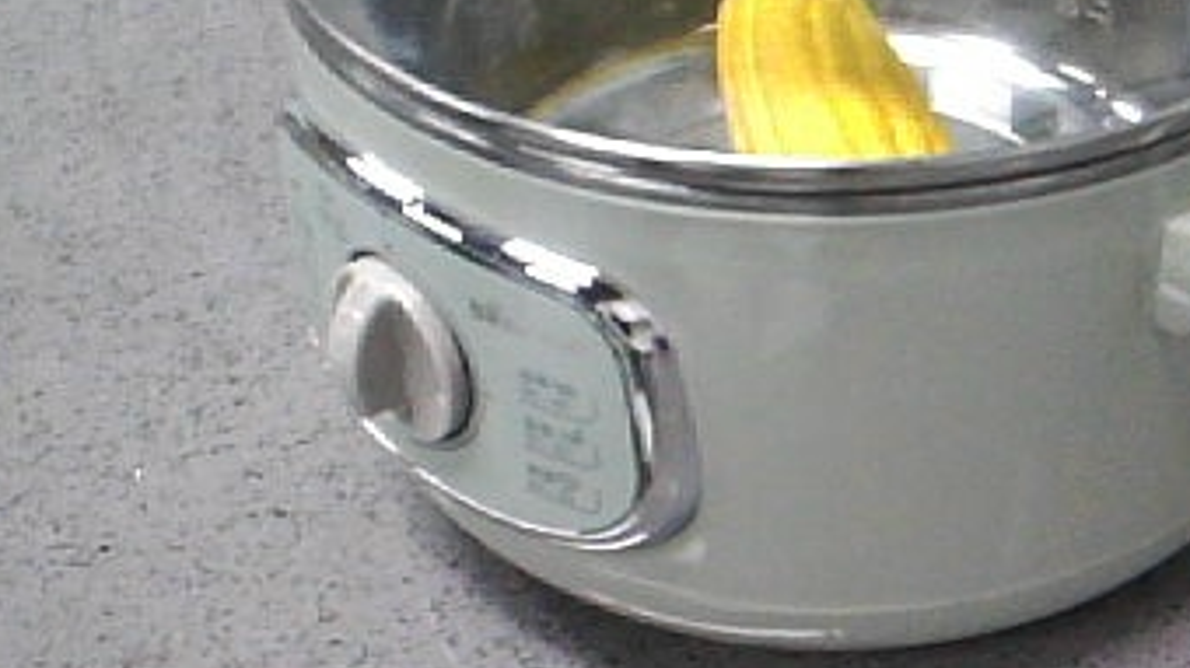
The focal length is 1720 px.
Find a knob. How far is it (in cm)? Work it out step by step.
Position in the image: (397, 351)
Opposite edges: (350, 263), (439, 441)
Apparent size = √((439 - 350)² + (441 - 263)²) = 199 px
Actual size ≈ 3.9 cm
Distance = focal length · actual size / apparent size = 1720 · 3.9 / 199 = 33.7 cm
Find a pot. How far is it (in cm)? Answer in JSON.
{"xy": [792, 400], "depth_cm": 32.2}
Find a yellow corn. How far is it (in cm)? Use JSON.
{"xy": [817, 85], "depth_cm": 40.4}
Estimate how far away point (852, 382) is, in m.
0.320
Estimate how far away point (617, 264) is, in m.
0.308
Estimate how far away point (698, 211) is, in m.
0.297
